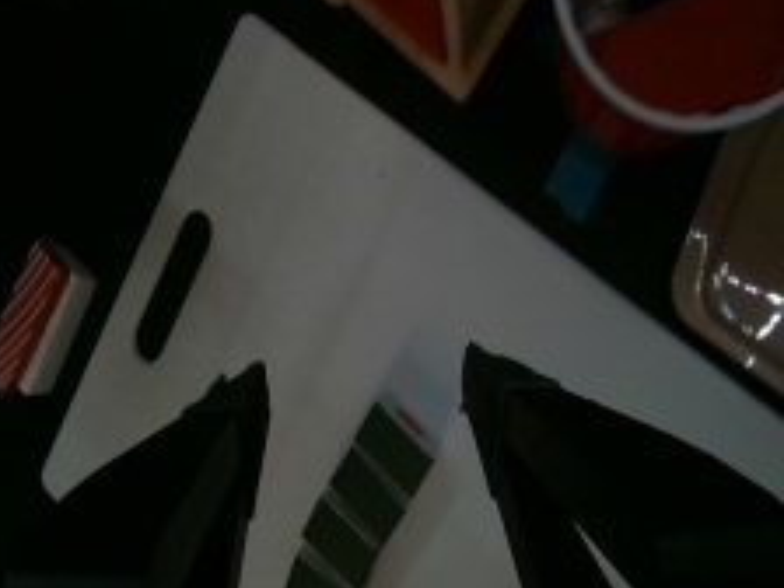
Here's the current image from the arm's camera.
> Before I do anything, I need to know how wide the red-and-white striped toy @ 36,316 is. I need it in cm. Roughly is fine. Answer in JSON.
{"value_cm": 5}
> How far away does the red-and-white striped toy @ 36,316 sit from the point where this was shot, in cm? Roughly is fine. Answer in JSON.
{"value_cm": 36}
